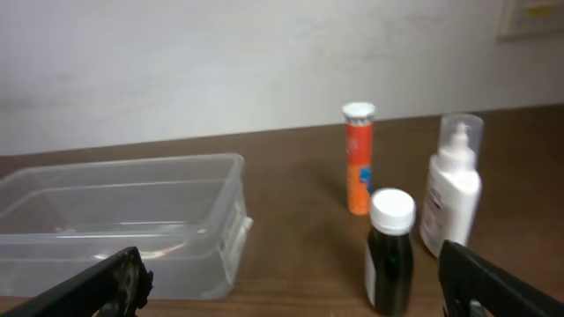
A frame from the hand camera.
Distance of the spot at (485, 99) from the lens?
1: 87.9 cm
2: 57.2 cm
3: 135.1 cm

2

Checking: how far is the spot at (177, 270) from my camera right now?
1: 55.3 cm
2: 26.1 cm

2

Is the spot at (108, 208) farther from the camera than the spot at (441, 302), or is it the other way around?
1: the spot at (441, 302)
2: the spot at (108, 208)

2

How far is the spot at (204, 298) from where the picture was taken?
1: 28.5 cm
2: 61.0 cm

1

